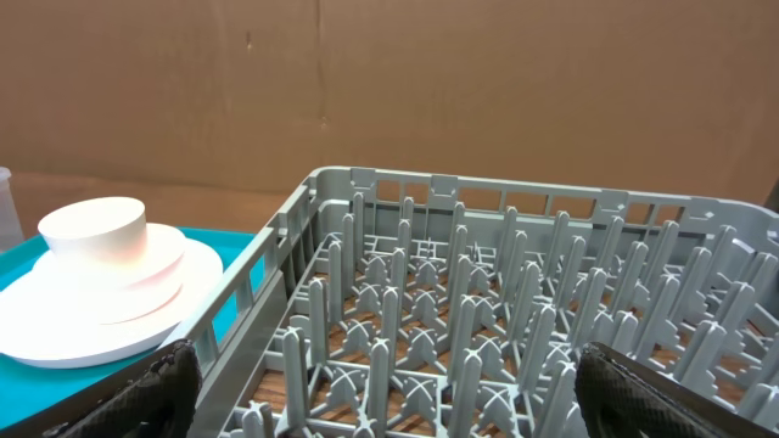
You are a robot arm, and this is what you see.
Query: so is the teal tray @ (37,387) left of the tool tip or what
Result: Yes.
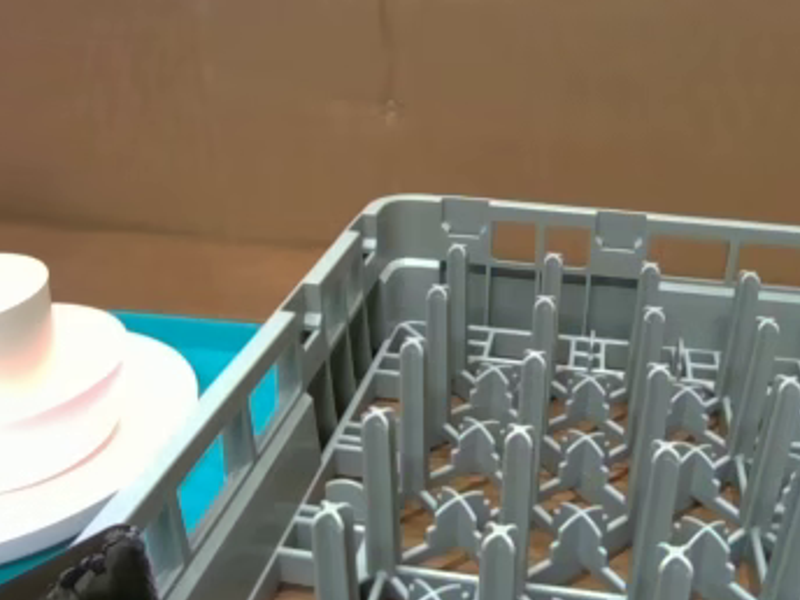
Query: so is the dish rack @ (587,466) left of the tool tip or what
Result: No.
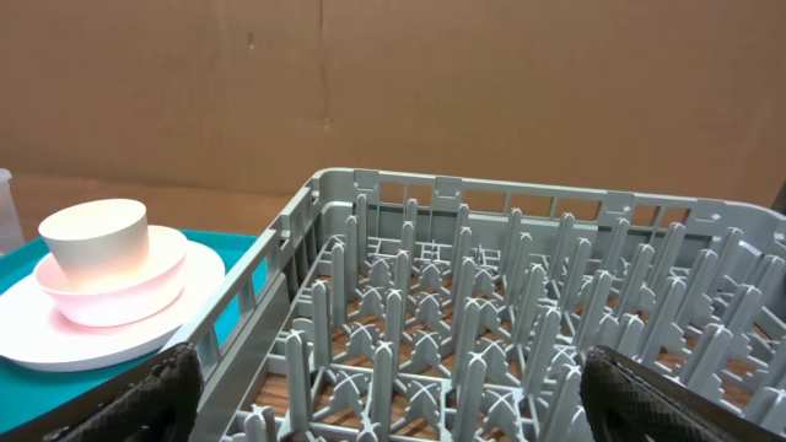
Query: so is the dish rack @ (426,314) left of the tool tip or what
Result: No.
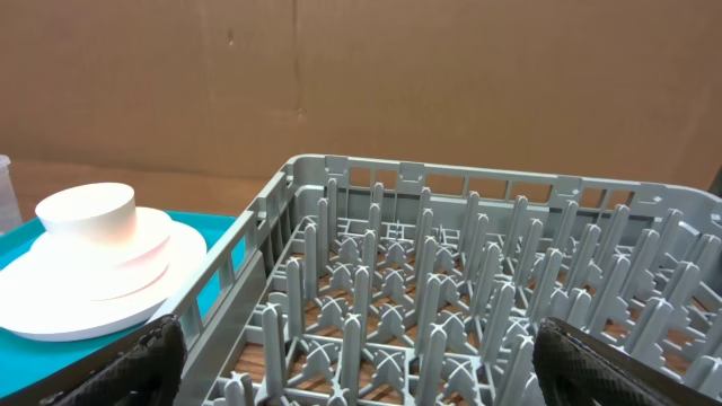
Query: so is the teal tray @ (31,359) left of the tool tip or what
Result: Yes.
